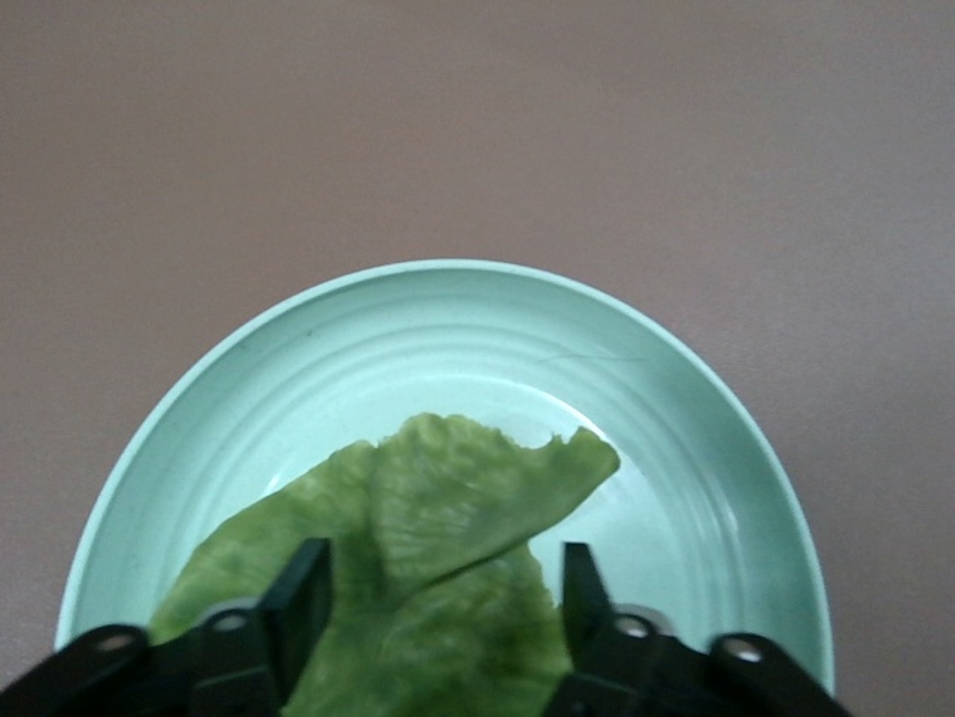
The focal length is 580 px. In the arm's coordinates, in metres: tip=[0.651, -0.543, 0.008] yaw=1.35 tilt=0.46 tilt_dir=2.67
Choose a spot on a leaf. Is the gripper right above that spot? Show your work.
Leaf: pixel (449, 510)
Going straight down, the gripper lands at: (445, 583)
Error right in the picture ≈ 0.002 m
Error up in the picture ≈ 0.020 m
Picture right, in the arm's axes = (cos(yaw), sin(yaw)) = (cos(1.35), sin(1.35)) = (0.219, 0.976)
Picture up, in the arm's axes = (-sin(yaw), cos(yaw)) = (-0.976, 0.219)
Move = error right × picture right + error up × picture up = 0.002 × (0.219, 0.976) + 0.020 × (-0.976, 0.219) = (-0.019, 0.006) m
Goal = tip + move = (0.651, -0.543) + (-0.019, 0.006) = (0.632, -0.537) m
Distance to move = √((-0.019)² + 0.006²) = 0.01992 m
Lined up (within 0.02 m)? 0.01992 < 0.02, so yes
